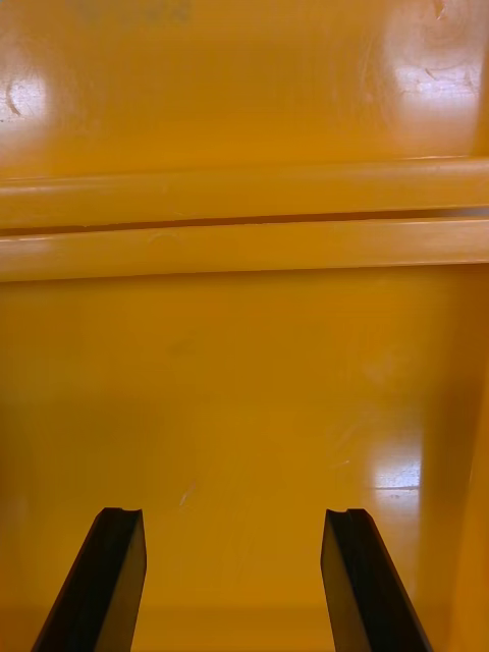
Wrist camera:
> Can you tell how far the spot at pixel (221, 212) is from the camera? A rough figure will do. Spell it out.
one hundred twenty-eight millimetres
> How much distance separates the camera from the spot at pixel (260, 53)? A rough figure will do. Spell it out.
one hundred seventy-one millimetres
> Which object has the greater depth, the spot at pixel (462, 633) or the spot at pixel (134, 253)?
the spot at pixel (462, 633)
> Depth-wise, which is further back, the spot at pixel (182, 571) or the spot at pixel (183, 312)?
the spot at pixel (182, 571)
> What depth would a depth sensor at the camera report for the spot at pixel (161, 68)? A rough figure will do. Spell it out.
one hundred seventy-three millimetres
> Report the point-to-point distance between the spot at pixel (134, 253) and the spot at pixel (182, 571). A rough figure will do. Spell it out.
two hundred eighteen millimetres
